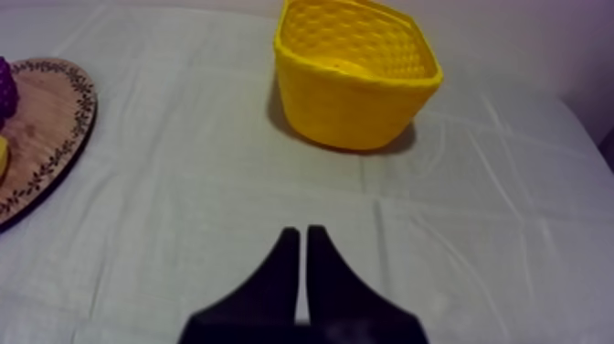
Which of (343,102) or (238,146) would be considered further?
(238,146)

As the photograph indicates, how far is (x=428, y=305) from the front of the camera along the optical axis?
28.3 cm

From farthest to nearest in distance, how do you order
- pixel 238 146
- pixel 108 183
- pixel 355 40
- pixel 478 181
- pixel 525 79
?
pixel 525 79
pixel 355 40
pixel 478 181
pixel 238 146
pixel 108 183

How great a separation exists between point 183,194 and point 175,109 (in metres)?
0.12

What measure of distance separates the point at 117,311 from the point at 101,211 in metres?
0.10

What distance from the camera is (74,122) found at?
320 millimetres

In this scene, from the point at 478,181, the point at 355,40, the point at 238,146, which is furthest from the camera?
the point at 355,40

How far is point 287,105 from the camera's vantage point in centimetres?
36.7

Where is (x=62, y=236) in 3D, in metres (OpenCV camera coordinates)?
(-0.221, 0.055, 0.248)

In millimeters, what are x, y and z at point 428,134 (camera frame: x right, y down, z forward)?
(143, -49, 443)

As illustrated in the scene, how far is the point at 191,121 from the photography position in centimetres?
37.2

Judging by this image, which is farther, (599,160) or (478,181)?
(599,160)

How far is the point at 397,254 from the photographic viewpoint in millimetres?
312

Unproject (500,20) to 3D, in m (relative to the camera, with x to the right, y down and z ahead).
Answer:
(0.354, -0.294, 0.574)

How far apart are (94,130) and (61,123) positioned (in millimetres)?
43

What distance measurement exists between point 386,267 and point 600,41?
0.73 meters

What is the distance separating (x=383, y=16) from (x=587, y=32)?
503 mm

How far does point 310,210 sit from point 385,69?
0.26 metres

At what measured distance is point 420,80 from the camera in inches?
12.69

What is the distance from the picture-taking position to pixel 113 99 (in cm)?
37.2

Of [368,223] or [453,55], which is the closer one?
[368,223]

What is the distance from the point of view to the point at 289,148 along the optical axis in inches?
14.71

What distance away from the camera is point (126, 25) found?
491 millimetres
